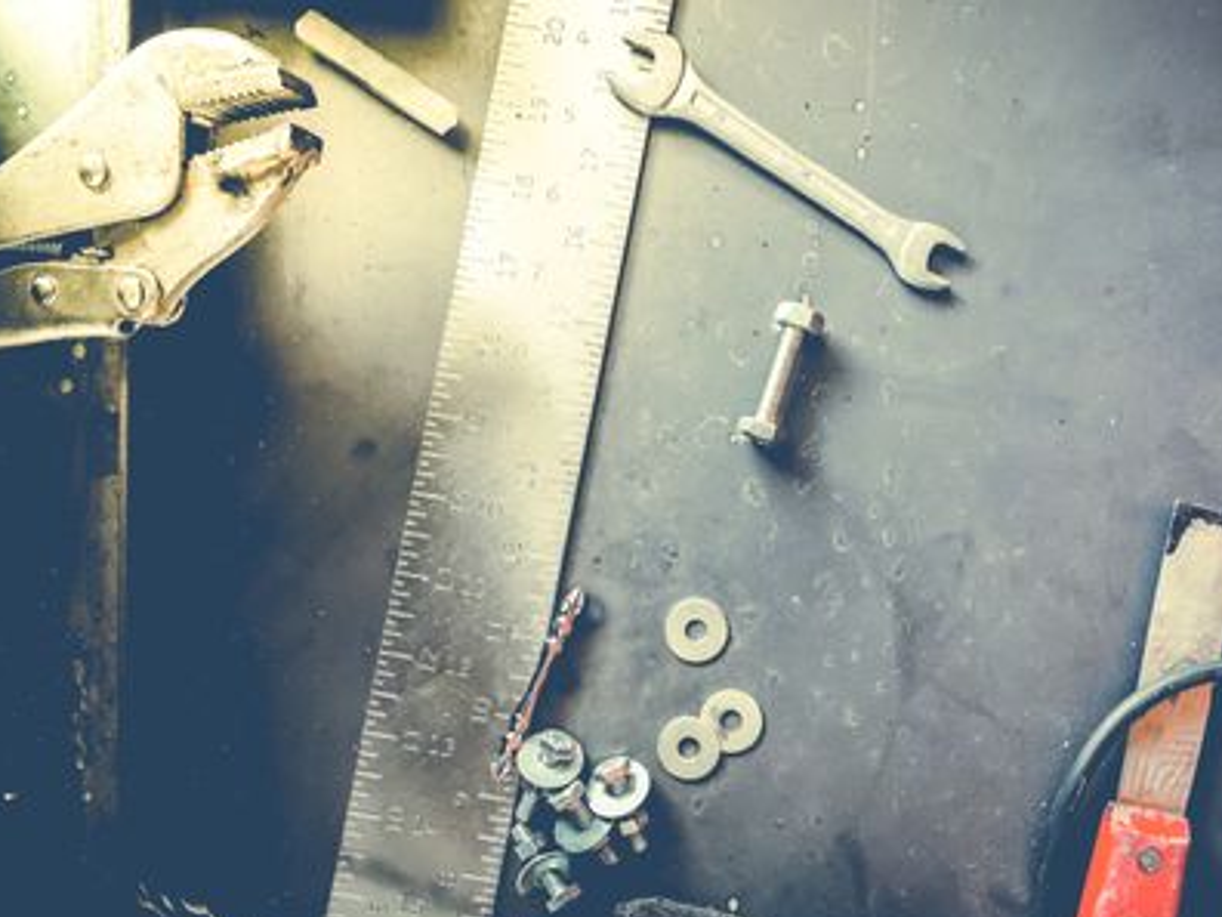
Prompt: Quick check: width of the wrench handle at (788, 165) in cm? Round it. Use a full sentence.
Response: The estimated width of the wrench handle at (788, 165) is 1 centimetre.

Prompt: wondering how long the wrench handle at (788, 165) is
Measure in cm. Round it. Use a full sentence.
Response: At its longest, the wrench handle at (788, 165) measures roughly 9 centimetres.

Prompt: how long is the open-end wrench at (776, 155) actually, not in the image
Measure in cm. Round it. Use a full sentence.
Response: Physically, the open-end wrench at (776, 155) is about 13 centimetres in length.

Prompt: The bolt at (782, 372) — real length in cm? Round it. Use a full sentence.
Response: The object referred to as the bolt at (782, 372) is roughly 5 centimetres long.

